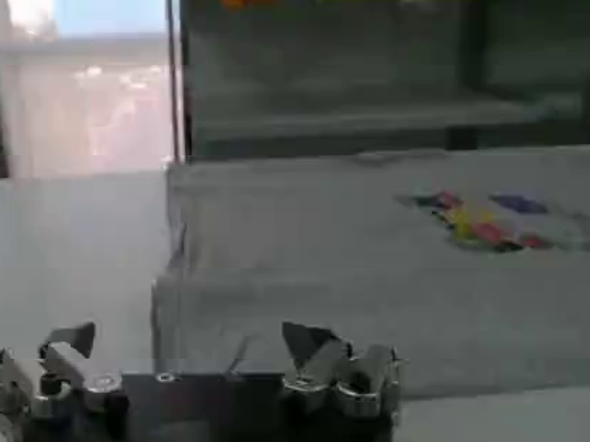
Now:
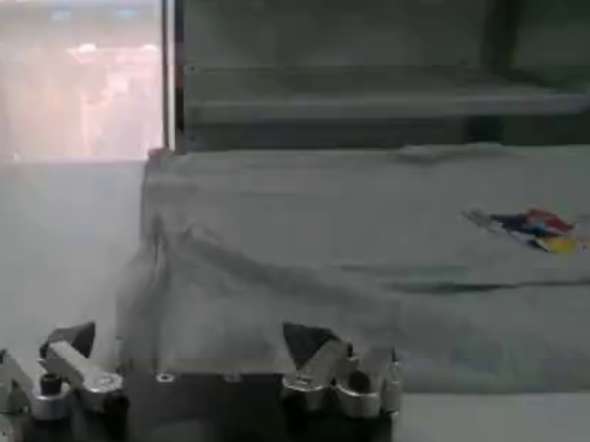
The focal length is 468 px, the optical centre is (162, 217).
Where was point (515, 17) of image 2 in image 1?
[484, 40]
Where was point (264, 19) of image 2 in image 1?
[260, 48]
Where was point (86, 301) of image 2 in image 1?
[134, 256]
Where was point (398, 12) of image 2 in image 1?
[379, 38]
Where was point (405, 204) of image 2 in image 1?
[354, 194]
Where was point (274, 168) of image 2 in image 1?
[261, 173]
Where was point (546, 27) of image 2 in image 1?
[511, 48]
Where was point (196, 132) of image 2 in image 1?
[203, 149]
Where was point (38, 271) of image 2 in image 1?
[100, 242]
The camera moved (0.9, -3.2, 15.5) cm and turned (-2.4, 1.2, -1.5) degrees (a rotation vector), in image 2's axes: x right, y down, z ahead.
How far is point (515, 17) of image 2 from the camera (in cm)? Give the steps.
Match in image 1: (484, 40)
Lens distortion: small
Without the rotation = (484, 40) rotated by (2.4, -1.2, 1.5) degrees = (480, 28)
Parallax in x = 480 − 515 = -35 px
Pixels from centre = 480 − 162 = 318 px
Depth = (focal length × move right − pixels from centre × move ahead) / parallax = (468 × 0.9 − 318 × 15.5) / (-35) = (421.2 − 4929) / (-35) = -4507.8 / (-35) = 128.8 cm
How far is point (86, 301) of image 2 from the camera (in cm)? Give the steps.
Match in image 1: (134, 256)
Lens distortion: small
Without the rotation = (134, 256) rotated by (2.4, -1.2, 1.5) degrees = (123, 235)
Parallax in y = 235 − 301 = -66 px
Pixels from centre = 235 − 217 = 18 px
Depth = (focal length × move down − pixels from centre × move ahead) / parallax = (468 × (-3.2) − 18 × 15.5) / (-66) = (-1497.6 − 279) / (-66) = -1776.6 / (-66) = 26.9 cm
